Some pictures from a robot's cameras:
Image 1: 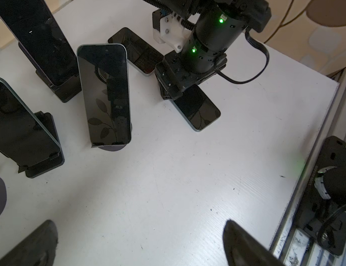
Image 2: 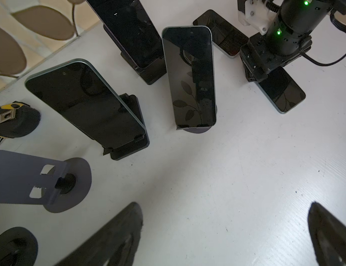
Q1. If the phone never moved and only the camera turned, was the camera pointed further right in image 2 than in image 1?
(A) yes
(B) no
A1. (B)

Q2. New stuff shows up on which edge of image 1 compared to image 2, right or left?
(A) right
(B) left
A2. (A)

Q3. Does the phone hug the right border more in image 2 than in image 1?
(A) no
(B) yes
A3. (B)

